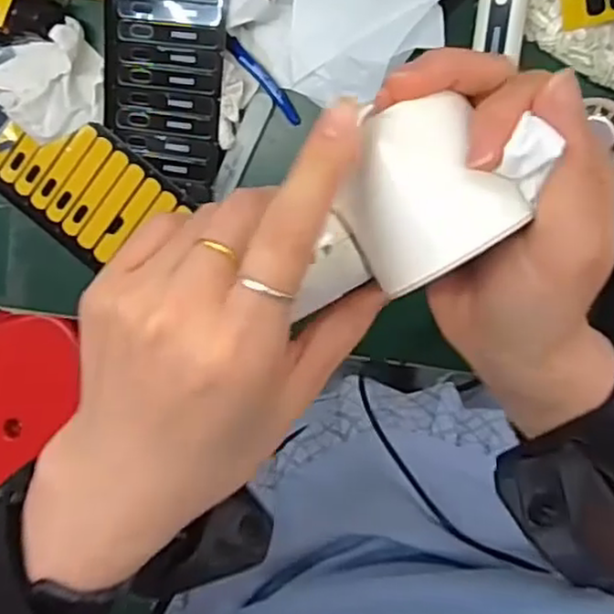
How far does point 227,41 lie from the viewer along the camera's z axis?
0.56m

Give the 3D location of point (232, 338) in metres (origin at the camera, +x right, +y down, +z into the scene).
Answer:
(-0.020, 0.007, 0.194)

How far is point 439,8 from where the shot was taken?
518 millimetres

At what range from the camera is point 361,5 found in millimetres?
544

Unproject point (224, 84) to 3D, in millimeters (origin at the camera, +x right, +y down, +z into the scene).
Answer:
(-72, -194, 567)

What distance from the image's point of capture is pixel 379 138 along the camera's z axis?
20.4 centimetres

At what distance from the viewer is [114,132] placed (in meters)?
0.60

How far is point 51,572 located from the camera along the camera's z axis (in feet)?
0.81

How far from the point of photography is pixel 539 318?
224mm

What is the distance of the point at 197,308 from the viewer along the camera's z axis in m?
0.20

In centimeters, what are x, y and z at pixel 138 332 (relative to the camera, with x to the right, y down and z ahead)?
(-4.8, 0.5, 20.3)

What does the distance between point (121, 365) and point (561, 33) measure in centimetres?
46.7

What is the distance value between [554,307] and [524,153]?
0.179 ft

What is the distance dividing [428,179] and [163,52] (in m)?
0.43

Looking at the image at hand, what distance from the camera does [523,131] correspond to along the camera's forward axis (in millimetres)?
192

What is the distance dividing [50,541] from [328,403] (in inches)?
11.45

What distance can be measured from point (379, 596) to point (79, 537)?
124 mm
